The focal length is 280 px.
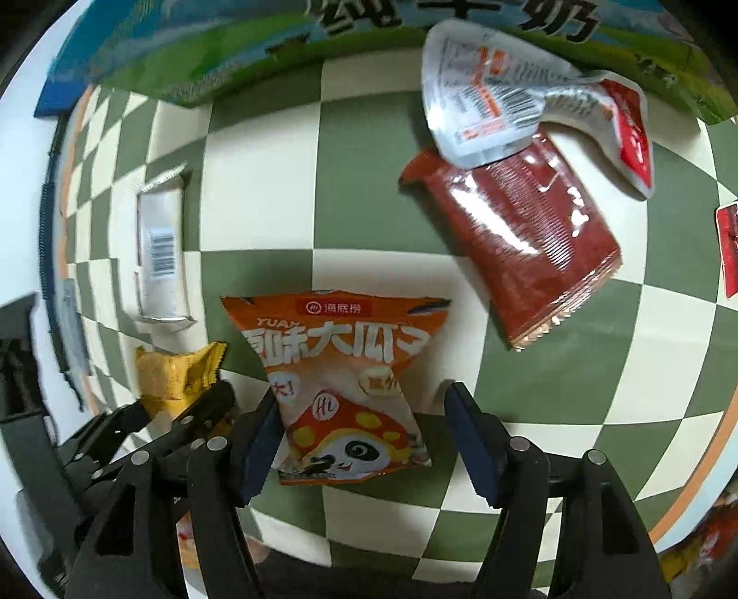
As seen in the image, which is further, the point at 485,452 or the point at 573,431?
the point at 573,431

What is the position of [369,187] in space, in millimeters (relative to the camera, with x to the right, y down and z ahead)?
(0, -54, 111)

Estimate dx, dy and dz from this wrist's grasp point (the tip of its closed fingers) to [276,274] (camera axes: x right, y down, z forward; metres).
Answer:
(-0.045, -0.056, 0.003)

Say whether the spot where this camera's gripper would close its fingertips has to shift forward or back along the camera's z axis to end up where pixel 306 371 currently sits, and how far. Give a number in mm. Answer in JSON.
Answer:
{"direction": "back", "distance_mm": 36}

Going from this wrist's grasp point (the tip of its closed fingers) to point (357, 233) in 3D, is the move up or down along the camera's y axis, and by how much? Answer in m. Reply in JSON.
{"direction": "up", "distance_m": 0.071}

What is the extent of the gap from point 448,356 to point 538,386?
0.04m

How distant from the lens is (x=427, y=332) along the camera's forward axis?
0.10m

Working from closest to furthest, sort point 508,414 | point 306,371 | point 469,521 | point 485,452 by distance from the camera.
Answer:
point 485,452
point 306,371
point 508,414
point 469,521

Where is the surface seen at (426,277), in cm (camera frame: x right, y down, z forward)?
(2.4, -1.5, 11.3)

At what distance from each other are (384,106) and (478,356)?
117 millimetres

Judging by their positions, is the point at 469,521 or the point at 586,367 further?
the point at 469,521

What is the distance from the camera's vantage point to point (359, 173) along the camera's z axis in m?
0.11

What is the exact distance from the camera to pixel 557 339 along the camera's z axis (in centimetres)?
10.0

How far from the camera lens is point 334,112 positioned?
0.349ft

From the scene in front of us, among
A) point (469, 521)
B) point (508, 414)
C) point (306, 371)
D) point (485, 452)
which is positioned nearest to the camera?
point (485, 452)

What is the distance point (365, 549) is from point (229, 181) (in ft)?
0.88

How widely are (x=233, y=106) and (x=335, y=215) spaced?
0.329 feet

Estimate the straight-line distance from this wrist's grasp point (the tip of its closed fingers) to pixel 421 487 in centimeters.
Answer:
6.8

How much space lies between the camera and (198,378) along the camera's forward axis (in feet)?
0.46

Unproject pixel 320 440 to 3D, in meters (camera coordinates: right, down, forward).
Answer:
(-0.018, 0.046, 0.097)

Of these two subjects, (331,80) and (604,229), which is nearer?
(604,229)

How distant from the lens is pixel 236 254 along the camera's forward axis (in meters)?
0.14

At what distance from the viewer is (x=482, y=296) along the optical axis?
0.358 feet

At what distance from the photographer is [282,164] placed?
0.390 ft

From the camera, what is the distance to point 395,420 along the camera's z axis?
0.10 meters

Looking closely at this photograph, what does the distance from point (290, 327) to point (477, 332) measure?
0.07m

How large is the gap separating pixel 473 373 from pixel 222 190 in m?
0.16
